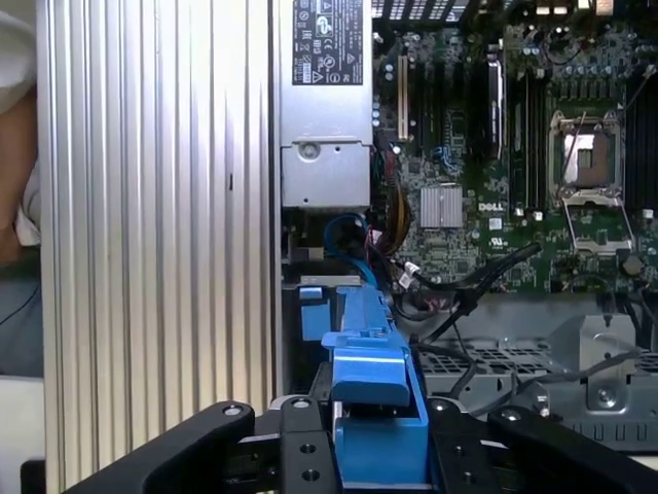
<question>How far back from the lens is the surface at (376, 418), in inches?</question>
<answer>From where the picture was taken, the surface at (376, 418) is about 4.3 in away.</answer>
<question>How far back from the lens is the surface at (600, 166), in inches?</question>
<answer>From where the picture was taken, the surface at (600, 166) is about 16.7 in away.</answer>
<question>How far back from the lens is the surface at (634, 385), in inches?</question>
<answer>From where the picture was taken, the surface at (634, 385) is about 14.0 in away.</answer>
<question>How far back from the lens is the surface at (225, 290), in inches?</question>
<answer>From where the picture was taken, the surface at (225, 290) is about 18.0 in away.</answer>
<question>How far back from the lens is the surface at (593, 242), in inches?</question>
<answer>From where the picture was taken, the surface at (593, 242) is about 16.9 in away.</answer>
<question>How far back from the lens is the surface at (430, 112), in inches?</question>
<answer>From where the picture was taken, the surface at (430, 112) is about 16.7 in away.</answer>
